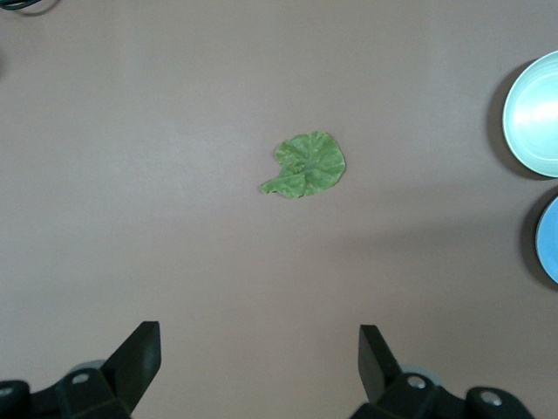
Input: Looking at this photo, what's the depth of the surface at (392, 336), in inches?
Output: 23.8 inches
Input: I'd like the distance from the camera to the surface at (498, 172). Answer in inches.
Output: 22.2 inches
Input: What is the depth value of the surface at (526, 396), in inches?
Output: 23.6 inches
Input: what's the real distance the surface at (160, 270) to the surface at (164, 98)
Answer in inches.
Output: 12.1 inches
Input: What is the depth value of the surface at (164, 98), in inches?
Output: 23.0 inches
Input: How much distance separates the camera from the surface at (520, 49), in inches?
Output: 21.4 inches
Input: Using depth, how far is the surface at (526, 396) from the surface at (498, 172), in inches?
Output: 15.9 inches
